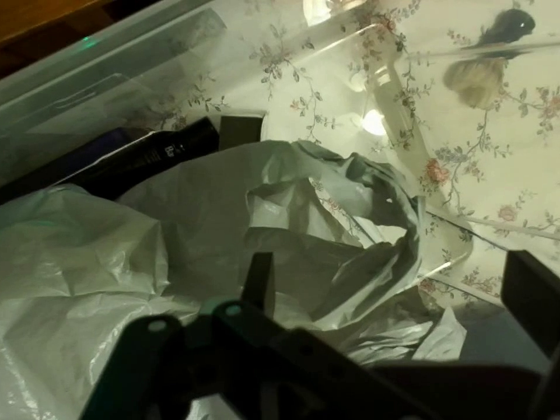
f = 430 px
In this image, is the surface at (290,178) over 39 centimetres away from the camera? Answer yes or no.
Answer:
no
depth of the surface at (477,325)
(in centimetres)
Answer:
roughly 54.1 centimetres
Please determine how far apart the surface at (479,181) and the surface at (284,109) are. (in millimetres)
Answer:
roughly 254 millimetres
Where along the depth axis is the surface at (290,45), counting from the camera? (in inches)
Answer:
roughly 18.0 inches
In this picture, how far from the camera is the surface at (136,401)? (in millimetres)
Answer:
roughly 85 millimetres
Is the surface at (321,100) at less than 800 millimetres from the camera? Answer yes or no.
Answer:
yes
